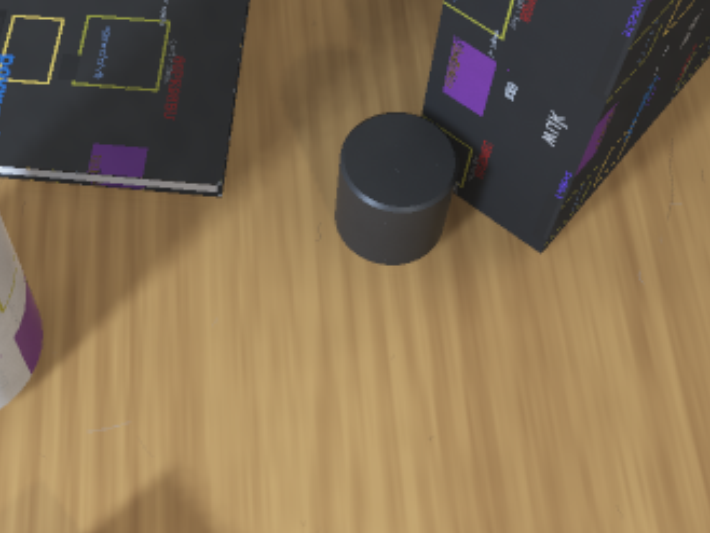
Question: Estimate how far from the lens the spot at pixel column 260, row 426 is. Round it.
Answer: ~16 in

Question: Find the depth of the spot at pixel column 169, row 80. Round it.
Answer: ~18 in

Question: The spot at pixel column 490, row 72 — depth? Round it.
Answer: ~15 in

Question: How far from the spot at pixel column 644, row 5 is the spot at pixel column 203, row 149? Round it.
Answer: ~7 in

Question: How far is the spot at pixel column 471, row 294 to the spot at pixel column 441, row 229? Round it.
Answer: ~1 in

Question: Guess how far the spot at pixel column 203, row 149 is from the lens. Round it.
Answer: ~18 in

